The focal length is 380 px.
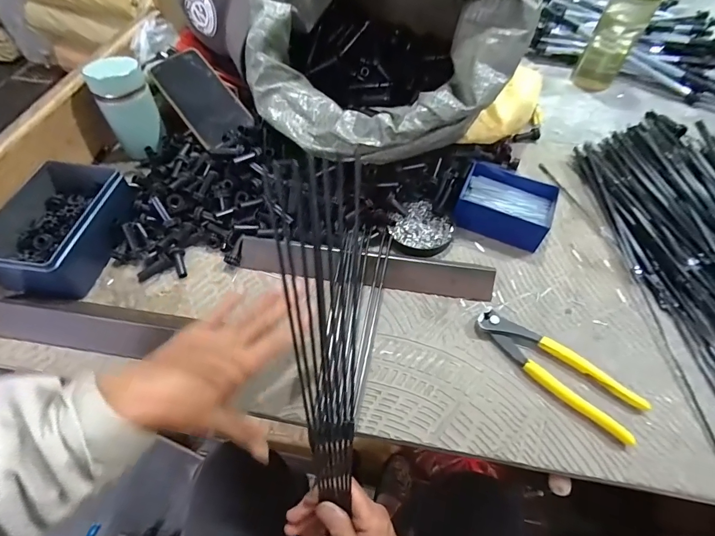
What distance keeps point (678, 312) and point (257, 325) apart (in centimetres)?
45.0

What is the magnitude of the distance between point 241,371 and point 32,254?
31.9cm

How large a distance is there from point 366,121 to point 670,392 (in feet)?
1.361

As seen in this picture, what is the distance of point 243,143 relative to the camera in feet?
1.555

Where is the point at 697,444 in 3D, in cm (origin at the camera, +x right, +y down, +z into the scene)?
(30.6, 15.9, 34.6)

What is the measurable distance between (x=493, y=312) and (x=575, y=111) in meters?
0.480

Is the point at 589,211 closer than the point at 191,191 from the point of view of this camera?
No

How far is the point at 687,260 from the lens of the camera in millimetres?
447

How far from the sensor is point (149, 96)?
0.513m

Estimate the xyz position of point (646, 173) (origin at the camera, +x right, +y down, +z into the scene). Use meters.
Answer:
(0.393, -0.128, 0.523)

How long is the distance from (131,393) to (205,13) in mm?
536

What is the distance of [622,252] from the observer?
1.556 feet

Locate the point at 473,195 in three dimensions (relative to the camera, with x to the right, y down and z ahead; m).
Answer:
(0.150, -0.094, 0.497)

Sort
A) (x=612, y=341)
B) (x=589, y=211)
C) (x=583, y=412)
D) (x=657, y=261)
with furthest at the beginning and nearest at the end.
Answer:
(x=589, y=211)
(x=657, y=261)
(x=612, y=341)
(x=583, y=412)

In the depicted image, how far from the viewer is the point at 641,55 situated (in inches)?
28.61

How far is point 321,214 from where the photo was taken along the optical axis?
0.463 meters

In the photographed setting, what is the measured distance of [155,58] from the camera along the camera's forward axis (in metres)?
0.570

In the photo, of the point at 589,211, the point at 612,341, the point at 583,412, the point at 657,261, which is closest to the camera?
the point at 583,412

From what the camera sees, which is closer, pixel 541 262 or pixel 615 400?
pixel 615 400

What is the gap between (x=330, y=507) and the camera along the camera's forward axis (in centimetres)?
34.4

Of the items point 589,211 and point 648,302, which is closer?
point 648,302

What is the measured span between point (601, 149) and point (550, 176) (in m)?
0.089

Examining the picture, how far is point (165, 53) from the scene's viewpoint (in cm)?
58.3
